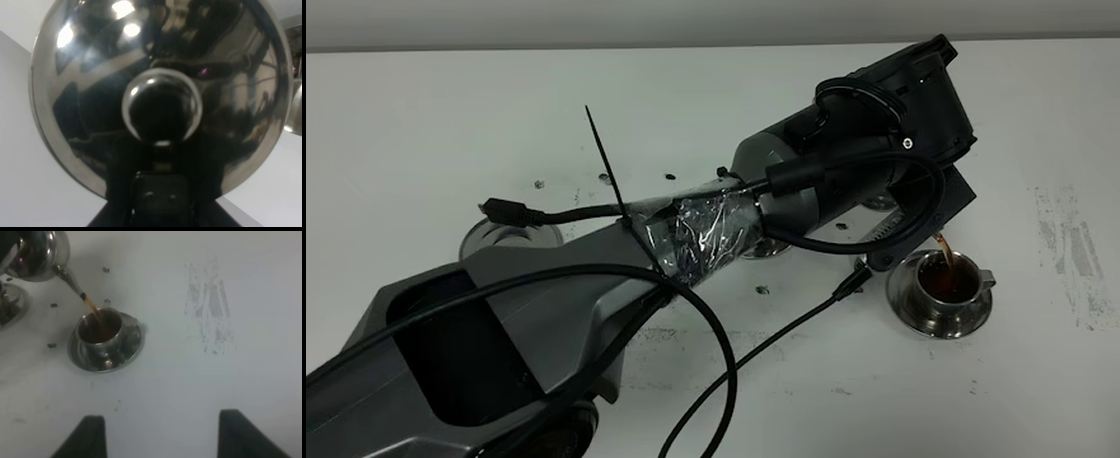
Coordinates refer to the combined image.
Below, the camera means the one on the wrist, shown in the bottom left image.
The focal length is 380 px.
- I'd like the distance from the camera to the stainless steel teapot at (38, 243).
- 35.0 centimetres
- Range to the spot at pixel (180, 328)?
- 47.1 centimetres
- Which one is closer up, the spot at pixel (156, 336) or the spot at pixel (120, 241)?
- the spot at pixel (156, 336)
- Work out whether the spot at pixel (128, 253) or the spot at pixel (176, 374) is the more distant one.
- the spot at pixel (128, 253)
- is the spot at pixel (6, 406) nearer to camera compared to the spot at pixel (135, 304)
Return a boolean.
- true
